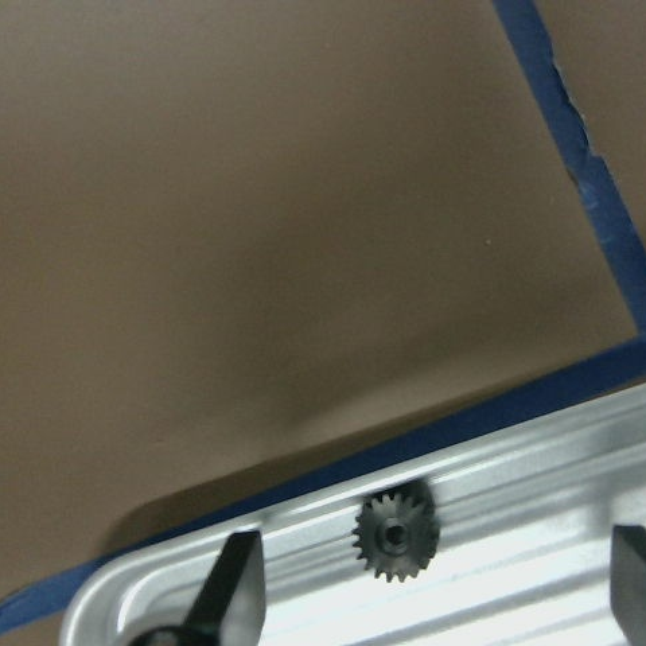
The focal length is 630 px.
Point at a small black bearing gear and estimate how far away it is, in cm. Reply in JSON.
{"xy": [399, 525], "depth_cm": 15.8}
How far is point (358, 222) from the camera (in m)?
0.17
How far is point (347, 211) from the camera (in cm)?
17.3
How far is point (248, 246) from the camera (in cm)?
17.5
